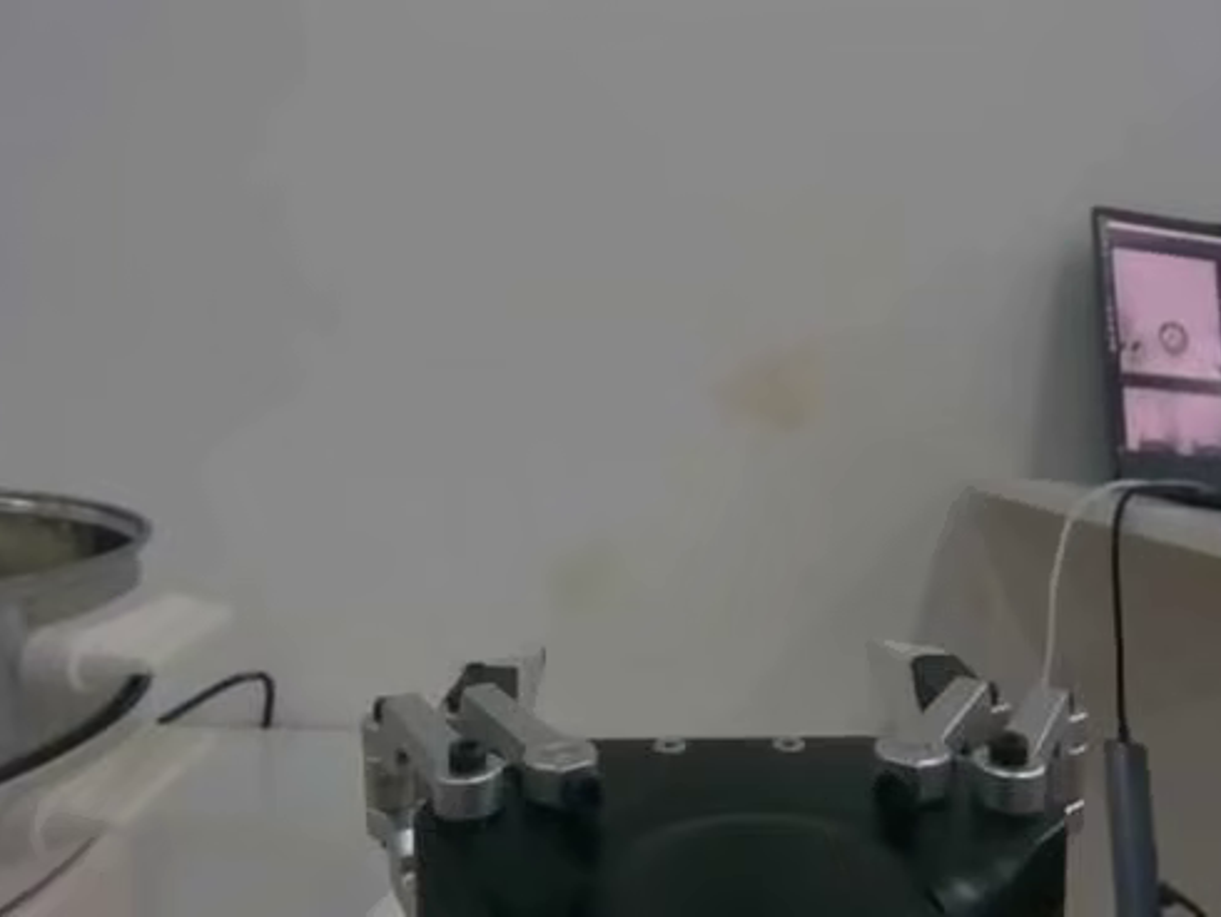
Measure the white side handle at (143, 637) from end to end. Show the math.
True size ≈ 9.0 cm
Edge pixels: (25, 670), (229, 615)
Size in the image = √((229 − 25)² + (670 − 615)²) = 211 px
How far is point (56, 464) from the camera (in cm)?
66.1
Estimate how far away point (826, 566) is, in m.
0.80
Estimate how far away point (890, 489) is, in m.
0.81
